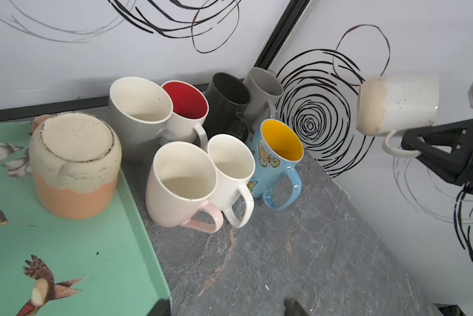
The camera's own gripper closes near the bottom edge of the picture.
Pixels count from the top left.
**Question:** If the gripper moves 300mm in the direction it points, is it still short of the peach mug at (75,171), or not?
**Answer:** No

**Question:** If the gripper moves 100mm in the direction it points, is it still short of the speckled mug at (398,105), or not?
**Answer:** Yes

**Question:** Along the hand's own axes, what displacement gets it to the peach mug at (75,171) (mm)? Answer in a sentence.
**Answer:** Shift 153mm to the left, 24mm down and 155mm forward.

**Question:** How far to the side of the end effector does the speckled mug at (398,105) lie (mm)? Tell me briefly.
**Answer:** Roughly 228mm to the right.

